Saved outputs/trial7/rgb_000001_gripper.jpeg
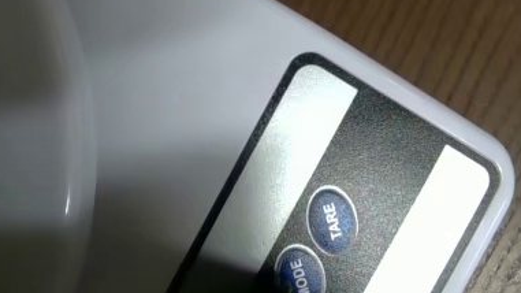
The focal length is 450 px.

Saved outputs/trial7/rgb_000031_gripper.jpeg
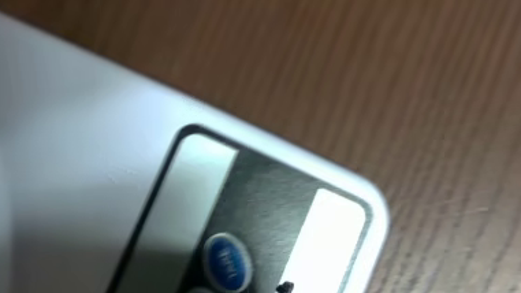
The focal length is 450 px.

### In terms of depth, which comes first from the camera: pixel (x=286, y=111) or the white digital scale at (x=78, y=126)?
white digital scale at (x=78, y=126)

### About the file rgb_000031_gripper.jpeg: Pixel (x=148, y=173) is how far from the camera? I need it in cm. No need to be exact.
11

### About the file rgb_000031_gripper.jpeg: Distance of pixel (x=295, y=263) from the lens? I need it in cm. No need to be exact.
11

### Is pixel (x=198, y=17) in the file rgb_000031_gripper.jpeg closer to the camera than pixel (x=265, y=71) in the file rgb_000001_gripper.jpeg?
No

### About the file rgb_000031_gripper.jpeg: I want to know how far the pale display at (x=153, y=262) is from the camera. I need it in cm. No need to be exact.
11

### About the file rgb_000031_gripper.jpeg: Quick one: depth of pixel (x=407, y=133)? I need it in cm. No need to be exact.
14

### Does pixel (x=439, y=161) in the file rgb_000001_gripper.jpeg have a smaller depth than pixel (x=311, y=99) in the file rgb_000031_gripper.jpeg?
Yes

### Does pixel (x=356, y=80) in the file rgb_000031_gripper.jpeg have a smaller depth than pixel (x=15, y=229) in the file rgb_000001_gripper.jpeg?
No

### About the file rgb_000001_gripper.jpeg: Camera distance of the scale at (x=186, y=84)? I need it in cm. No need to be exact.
9

